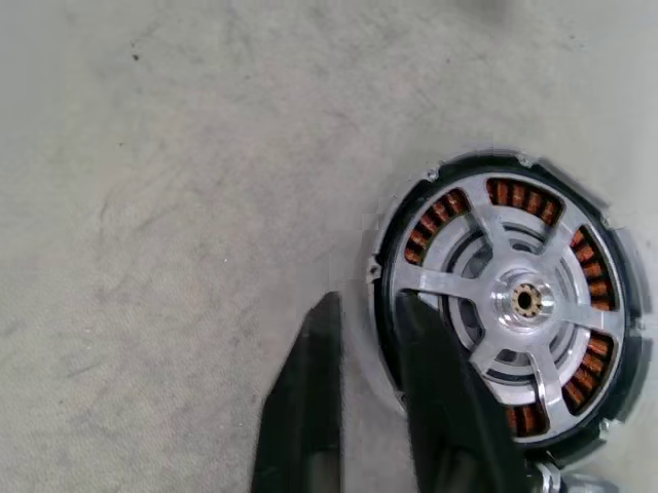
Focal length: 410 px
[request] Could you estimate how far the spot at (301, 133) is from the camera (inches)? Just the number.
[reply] 5.5
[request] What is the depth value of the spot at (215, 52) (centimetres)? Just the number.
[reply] 14.0
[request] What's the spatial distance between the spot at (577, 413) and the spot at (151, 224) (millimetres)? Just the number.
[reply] 134
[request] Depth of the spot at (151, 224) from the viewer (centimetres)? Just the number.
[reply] 12.3
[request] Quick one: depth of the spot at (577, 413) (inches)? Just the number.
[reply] 4.4
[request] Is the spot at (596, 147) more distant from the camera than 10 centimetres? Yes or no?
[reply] Yes
